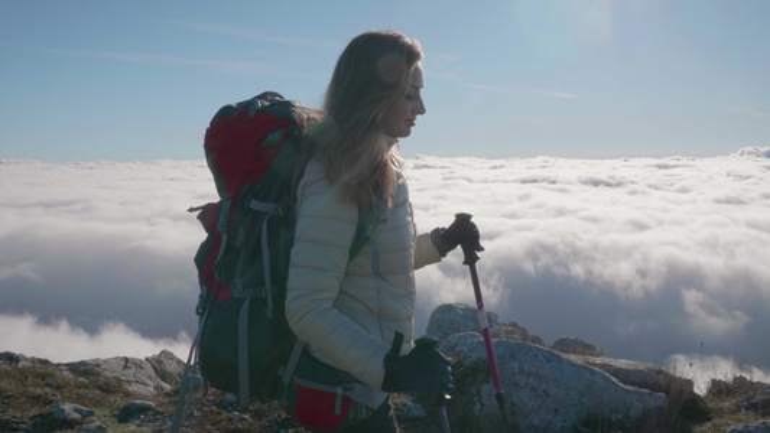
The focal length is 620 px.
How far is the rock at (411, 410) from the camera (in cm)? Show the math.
Endpoints: (395, 413), (425, 411)
Actual size ≈ 28.7 cm
Size in pixels = √((425 − 395)² + (413 − 411)²) = 30 px
Depth = focal length × actual size ÷ size in pixels = 620 × 28.7 ÷ 30 = 593.1 cm
